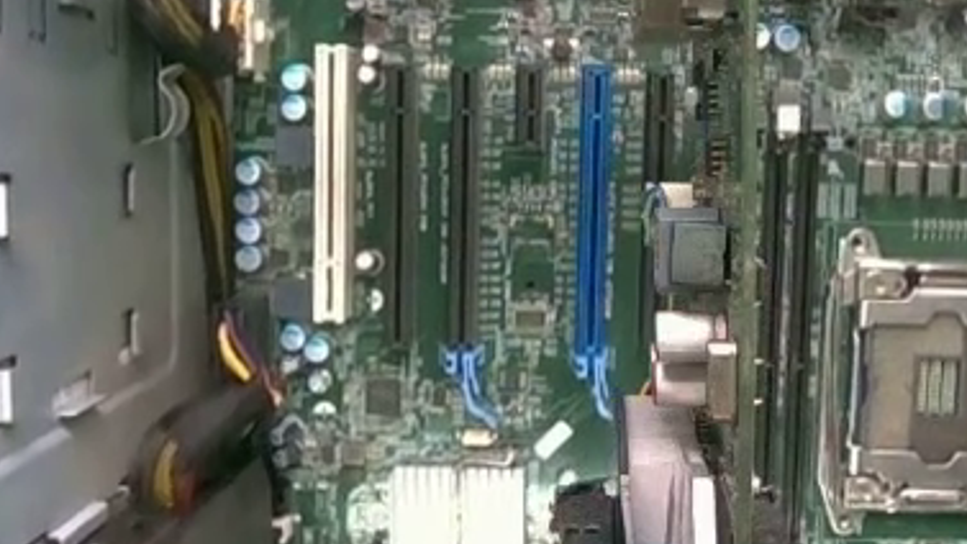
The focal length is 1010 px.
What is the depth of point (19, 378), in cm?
21.5
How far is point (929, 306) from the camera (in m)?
0.329
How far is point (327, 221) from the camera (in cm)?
31.2
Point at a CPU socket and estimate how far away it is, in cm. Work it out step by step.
Position in the image: (932, 345)
Opposite edges: (930, 512), (938, 263)
Apparent size = √((938 − 930)² + (512 − 263)²) = 249 px
Actual size ≈ 8.3 cm
Distance from the camera = focal length × actual size ÷ apparent size = 1010 × 8.3 ÷ 249 = 33.7 cm
